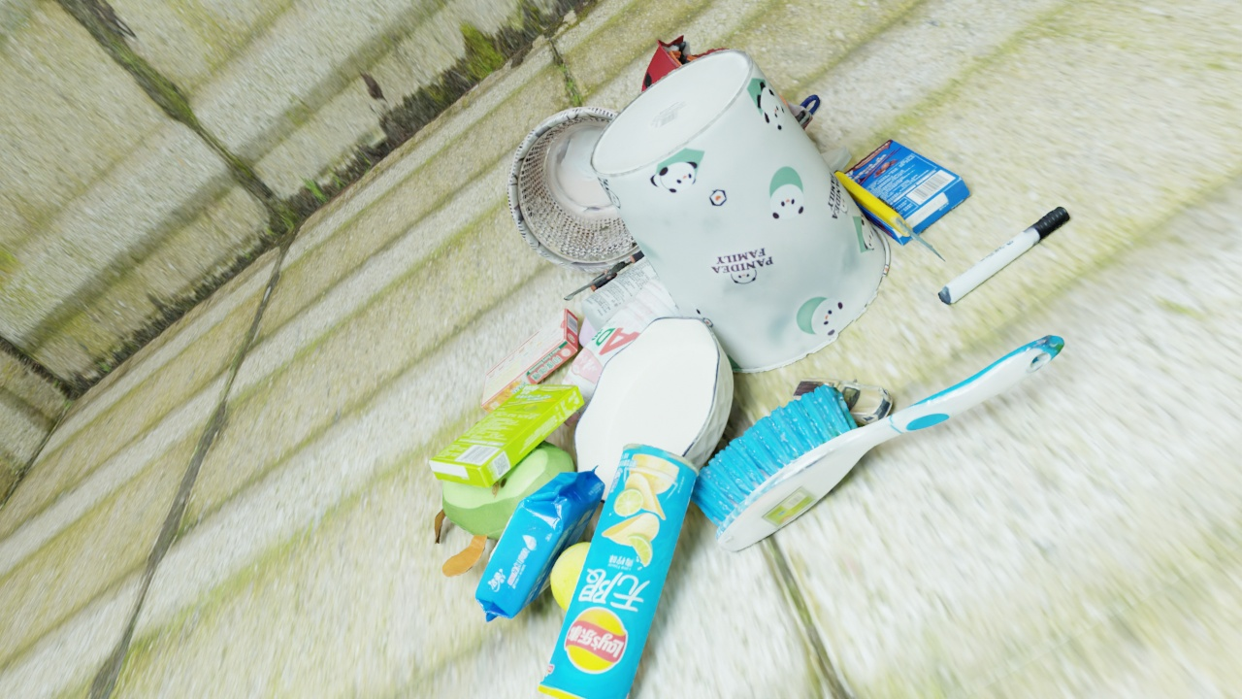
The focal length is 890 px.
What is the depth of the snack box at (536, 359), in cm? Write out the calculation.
Edges: (481, 404), (578, 324)
True span ≈ 16.5 cm
Apparent span = √((578 − 481)² + (404 − 324)²) = 126 px
Depth = focal length × true span / apparent span = 890 × 16.5 / 126 = 116.5 cm
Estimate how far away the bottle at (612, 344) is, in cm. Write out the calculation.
Edges: (567, 383), (665, 288)
True span ≈ 15.8 cm
Apparent span = √((665 − 567)² + (383 − 288)²) = 136 px
Depth = focal length × true span / apparent span = 890 × 15.8 / 136 = 103.4 cm
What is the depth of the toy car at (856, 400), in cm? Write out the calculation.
Edges: (802, 379), (887, 415)
True span ≈ 8.1 cm
Apparent span = √((887 − 802)² + (415 − 379)²) = 92 px
Depth = focal length × true span / apparent span = 890 × 8.1 / 92 = 78.4 cm
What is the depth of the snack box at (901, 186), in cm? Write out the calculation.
Edges: (873, 223), (946, 169)
True span ≈ 9.8 cm
Apparent span = √((946 − 873)² + (223 − 169)²) = 91 px
Depth = focal length × true span / apparent span = 890 × 9.8 / 91 = 95.8 cm
